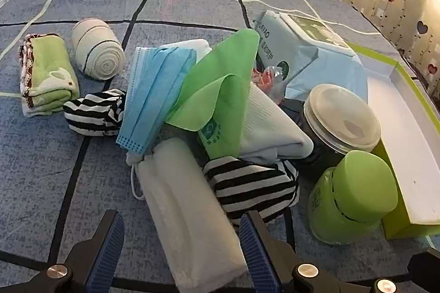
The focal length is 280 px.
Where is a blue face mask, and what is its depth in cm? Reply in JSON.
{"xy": [154, 91], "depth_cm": 19.2}
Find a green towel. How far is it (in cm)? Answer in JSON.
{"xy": [46, 68], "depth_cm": 23.8}
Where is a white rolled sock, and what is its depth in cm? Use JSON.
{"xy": [97, 49], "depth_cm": 24.3}
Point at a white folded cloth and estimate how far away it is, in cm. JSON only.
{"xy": [193, 221], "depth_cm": 16.4}
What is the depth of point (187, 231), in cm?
16.3
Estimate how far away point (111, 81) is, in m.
0.274
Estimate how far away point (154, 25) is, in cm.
34.8
